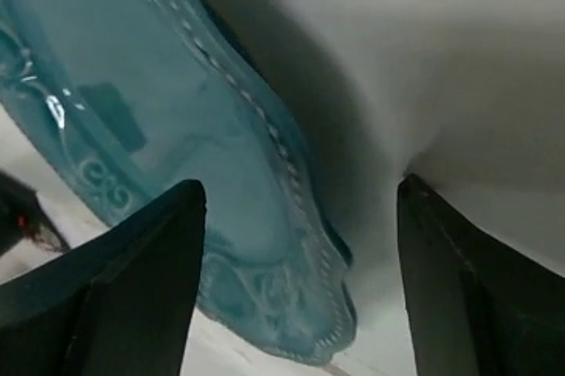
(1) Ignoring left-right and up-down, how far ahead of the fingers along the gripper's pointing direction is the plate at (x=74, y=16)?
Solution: Approximately 2.6 inches
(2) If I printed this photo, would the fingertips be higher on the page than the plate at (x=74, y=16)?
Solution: No
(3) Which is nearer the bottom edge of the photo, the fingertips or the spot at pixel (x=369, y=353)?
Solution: The spot at pixel (x=369, y=353)
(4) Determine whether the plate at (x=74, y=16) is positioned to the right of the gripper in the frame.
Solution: No
